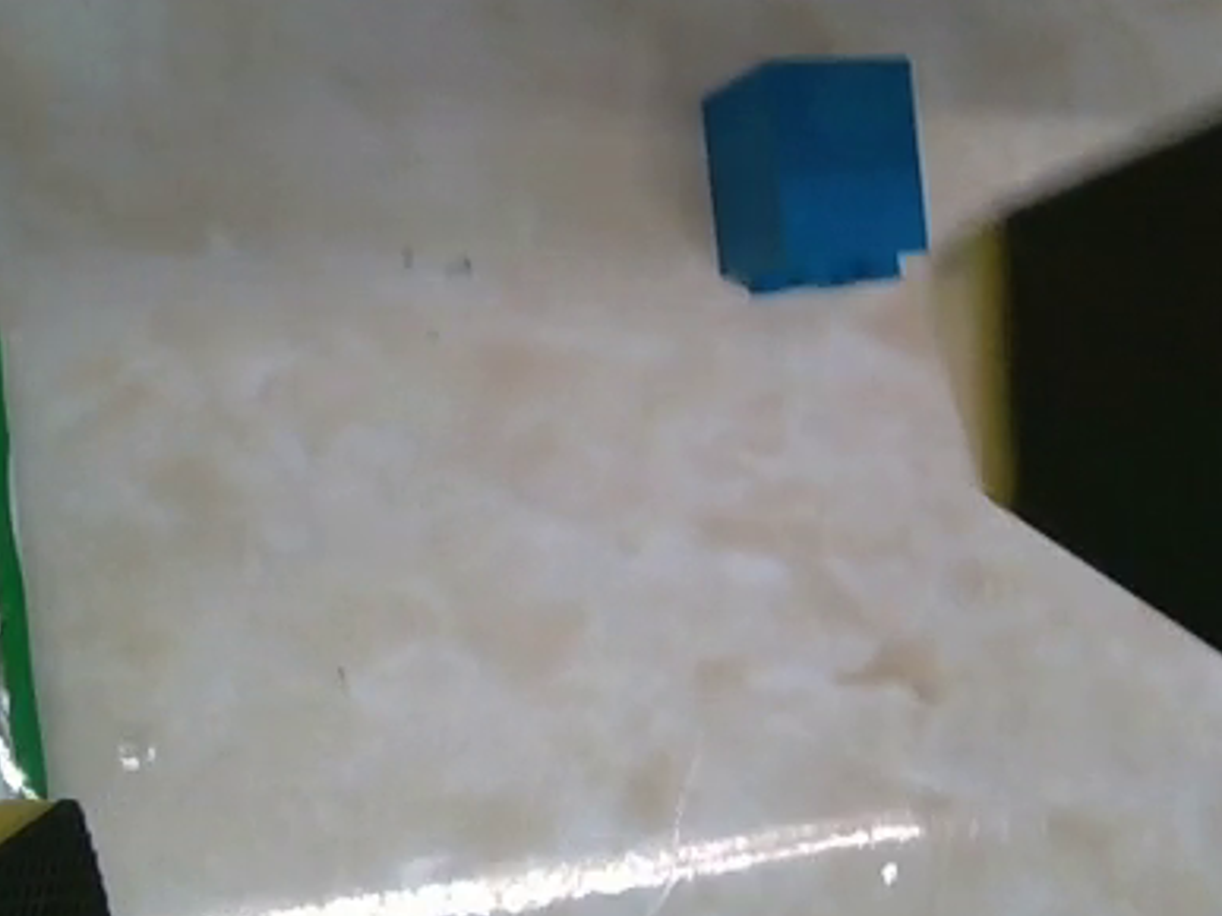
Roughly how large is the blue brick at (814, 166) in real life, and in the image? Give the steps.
Real span ≈ 4.2 cm
Edge pixels: (804, 61), (826, 284)
Span in pixels = √((826 - 804)² + (284 - 61)²) = 224 px
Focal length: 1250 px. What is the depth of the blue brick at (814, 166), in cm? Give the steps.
Distance from the camera = focal length · real span / span in pixels = 1250 · 4.2 / 224 = 23.4 cm
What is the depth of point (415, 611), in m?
0.241
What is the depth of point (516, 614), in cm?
24.8
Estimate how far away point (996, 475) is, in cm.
14.6
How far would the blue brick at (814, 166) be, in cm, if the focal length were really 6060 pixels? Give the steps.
Distance from the camera = focal length · real span / span in pixels = 6060 · 4.2 / 224 = 113.6 cm
